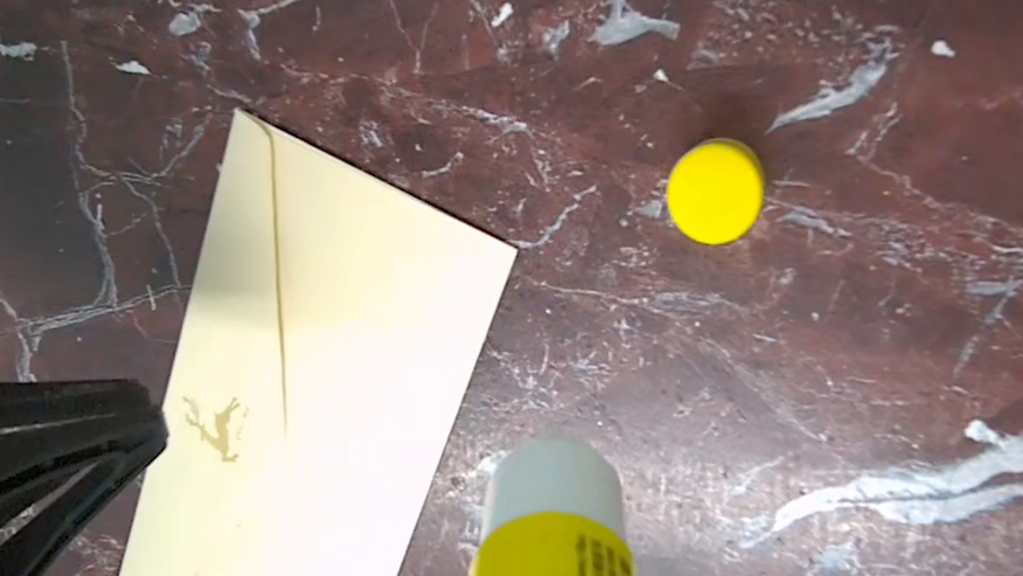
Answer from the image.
true width of the yellow cap located at 717,185 (centimeters): 2.4
greater camera distance (the yellow cap located at 717,185, the tan paper envelope located at 343,288): tan paper envelope
